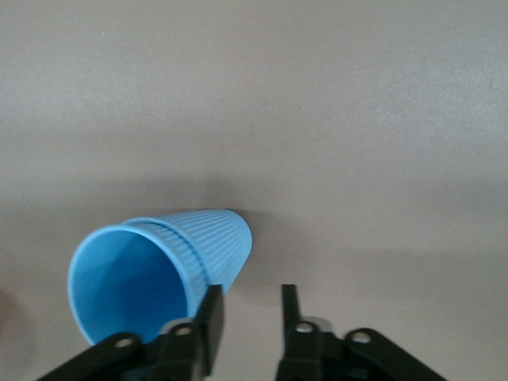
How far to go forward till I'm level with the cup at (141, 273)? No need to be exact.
58 mm
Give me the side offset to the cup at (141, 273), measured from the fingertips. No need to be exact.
78 mm to the left
